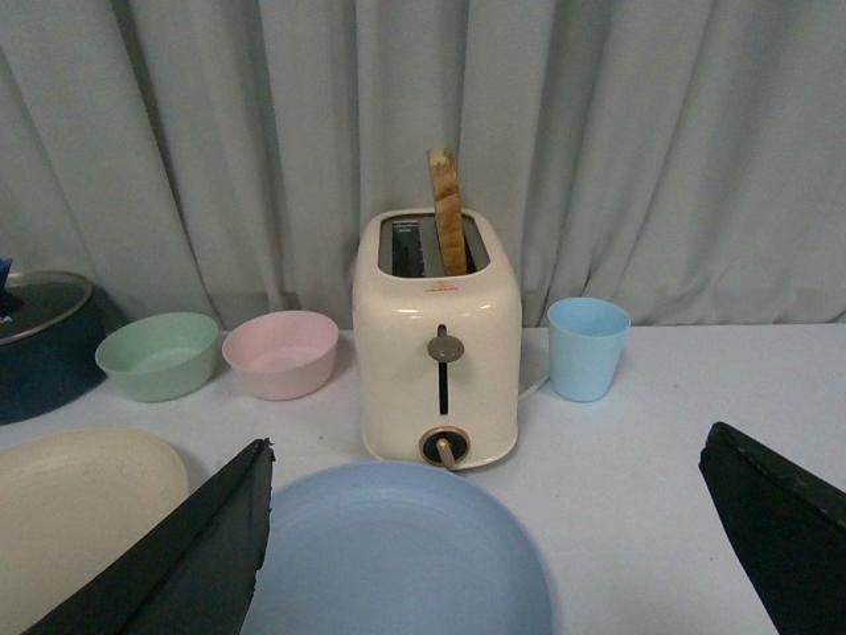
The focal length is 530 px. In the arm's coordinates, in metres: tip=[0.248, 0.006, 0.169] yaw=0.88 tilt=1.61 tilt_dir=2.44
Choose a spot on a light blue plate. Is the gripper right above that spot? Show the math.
Light blue plate: at (398, 557)
Going straight down, the gripper lands: below the picture
Error right in the picture: about -0.032 m
Error up in the picture: about 0.169 m
Picture right, in the arm's axes = (cos(yaw), sin(yaw)) = (cos(0.88), sin(0.88)) = (0.637, 0.771)
Picture up, in the arm's axes = (-sin(yaw), cos(yaw)) = (-0.771, 0.637)
Move = error right * picture right + error up * picture up = -0.032 * (0.637, 0.771) + 0.169 * (-0.771, 0.637) = (-0.151, 0.083) m
Goal = tip + move = (0.248, 0.006) + (-0.151, 0.083) = (0.097, 0.089) m
Distance to move = sqrt((-0.151)^2 + 0.083^2) = 0.172 m
Lined up (within 0.02 m)? 0.172 >= 0.02, so no
